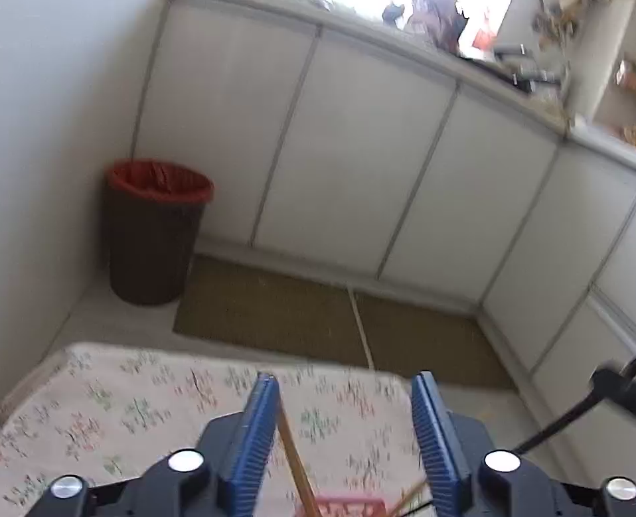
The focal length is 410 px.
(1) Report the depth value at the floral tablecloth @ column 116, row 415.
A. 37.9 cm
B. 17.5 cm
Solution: A. 37.9 cm
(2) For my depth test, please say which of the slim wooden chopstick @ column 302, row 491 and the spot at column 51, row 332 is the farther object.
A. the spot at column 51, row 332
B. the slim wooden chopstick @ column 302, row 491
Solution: A. the spot at column 51, row 332
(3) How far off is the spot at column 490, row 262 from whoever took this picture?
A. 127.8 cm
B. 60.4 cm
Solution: A. 127.8 cm
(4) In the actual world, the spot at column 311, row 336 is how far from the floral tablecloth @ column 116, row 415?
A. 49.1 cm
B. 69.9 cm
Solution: B. 69.9 cm
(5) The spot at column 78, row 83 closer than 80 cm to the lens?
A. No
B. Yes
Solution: B. Yes
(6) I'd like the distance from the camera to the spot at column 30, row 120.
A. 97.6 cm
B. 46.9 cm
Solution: B. 46.9 cm
